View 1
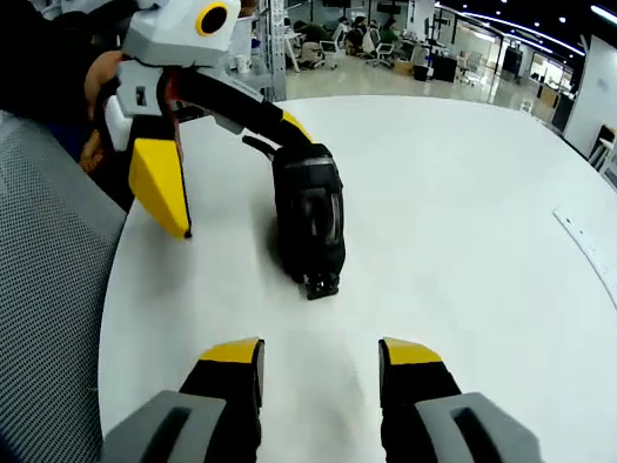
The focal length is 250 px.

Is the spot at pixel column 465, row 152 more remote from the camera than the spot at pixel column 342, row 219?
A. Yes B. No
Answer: A
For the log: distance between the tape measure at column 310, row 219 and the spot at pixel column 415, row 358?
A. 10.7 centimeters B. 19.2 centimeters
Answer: A
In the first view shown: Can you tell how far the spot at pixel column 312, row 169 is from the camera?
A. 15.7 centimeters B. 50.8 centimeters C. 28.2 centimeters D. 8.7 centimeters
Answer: A
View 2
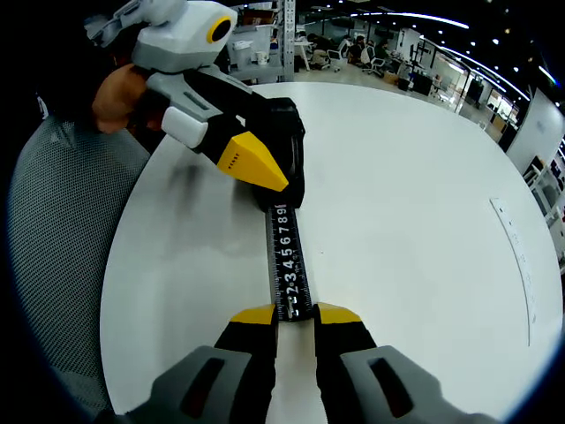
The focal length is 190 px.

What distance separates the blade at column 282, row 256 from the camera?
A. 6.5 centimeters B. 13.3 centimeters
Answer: B
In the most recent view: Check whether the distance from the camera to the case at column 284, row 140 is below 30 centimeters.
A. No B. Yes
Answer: B
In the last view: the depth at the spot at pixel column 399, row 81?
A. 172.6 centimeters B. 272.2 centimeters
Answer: B
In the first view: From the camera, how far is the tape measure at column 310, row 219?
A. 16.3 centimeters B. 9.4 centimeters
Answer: A
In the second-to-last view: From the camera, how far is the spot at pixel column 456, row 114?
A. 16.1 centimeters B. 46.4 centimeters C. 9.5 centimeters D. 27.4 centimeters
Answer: B
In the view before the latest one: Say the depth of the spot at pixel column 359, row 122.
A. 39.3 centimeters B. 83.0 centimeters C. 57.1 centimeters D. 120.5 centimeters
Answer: A
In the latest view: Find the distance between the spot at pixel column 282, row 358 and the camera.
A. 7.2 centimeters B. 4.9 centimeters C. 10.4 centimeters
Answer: C
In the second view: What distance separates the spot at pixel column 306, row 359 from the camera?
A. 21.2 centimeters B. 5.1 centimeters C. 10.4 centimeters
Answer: C
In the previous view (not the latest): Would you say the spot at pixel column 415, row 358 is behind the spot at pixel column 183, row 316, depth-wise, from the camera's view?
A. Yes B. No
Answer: B
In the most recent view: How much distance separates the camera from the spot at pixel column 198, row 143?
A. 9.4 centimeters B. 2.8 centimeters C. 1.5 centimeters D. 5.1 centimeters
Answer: A
